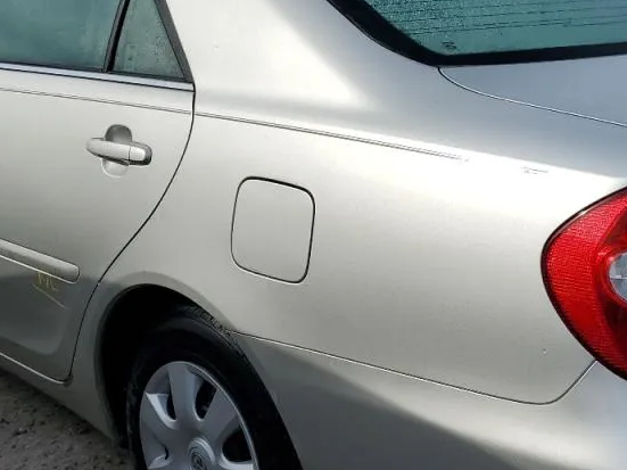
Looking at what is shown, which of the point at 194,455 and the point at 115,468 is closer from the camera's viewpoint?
the point at 194,455

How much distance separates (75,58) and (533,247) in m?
1.40

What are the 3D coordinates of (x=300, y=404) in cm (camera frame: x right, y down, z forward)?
(-2, 30, 212)

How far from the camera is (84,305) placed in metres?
2.66

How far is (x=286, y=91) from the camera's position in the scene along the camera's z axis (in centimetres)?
217

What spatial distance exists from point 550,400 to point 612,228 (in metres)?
0.27

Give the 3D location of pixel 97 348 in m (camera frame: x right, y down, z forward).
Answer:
(-0.48, 0.25, 2.69)

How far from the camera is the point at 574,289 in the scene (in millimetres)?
1699

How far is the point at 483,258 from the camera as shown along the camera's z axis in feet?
5.86

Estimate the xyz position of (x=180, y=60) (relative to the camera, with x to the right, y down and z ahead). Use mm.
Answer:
(-262, -345, 2433)

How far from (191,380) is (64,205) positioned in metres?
0.50

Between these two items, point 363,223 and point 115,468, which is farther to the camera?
point 115,468

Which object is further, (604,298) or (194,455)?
(194,455)

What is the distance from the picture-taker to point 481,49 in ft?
7.05

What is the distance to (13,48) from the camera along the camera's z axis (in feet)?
9.86

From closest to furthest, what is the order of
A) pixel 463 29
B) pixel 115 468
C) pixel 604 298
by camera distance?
pixel 604 298 → pixel 463 29 → pixel 115 468

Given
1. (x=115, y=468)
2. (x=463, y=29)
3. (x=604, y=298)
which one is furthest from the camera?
(x=115, y=468)

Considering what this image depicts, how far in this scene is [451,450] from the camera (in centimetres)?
187

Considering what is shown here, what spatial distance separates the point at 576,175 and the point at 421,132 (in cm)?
30

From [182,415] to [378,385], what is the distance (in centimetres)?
67

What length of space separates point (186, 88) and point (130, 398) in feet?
2.36

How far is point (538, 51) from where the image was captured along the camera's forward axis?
217cm

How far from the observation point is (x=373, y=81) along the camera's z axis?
6.74 ft
